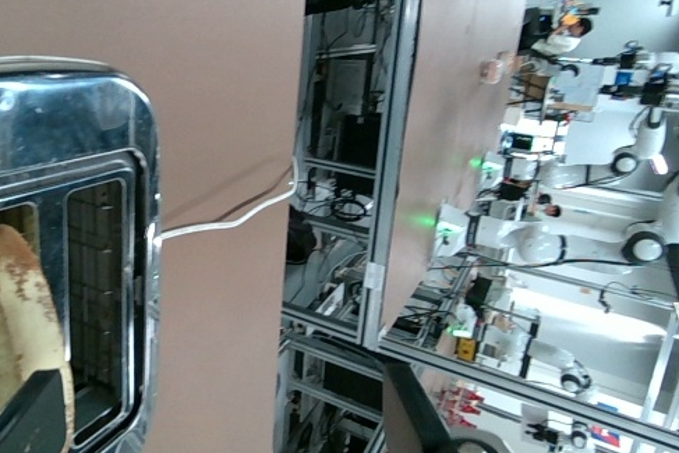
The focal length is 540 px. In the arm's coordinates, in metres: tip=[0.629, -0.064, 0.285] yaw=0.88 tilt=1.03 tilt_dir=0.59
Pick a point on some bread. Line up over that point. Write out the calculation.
Bread: pixel (9, 310)
Going straight down, the gripper lands at: (59, 302)
Error right in the picture ~ -0.015 m
Error up in the picture ~ 0.003 m
Picture right, in the arm's axes = (cos(yaw), sin(yaw)) = (cos(0.88), sin(0.88)) = (0.637, 0.771)
Picture up, in the arm's axes = (-sin(yaw), cos(yaw)) = (-0.771, 0.637)
Move = error right * picture right + error up * picture up = -0.015 * (0.637, 0.771) + 0.003 * (-0.771, 0.637) = (-0.012, -0.010) m
New position = tip + move = (0.629, -0.064) + (-0.012, -0.010) = (0.617, -0.074) m
Length of the move = sqrt((-0.012)**2 + (-0.010)**2) = 0.016 m
Already lined up (within 0.02 m)? 0.016 < 0.02, so yes
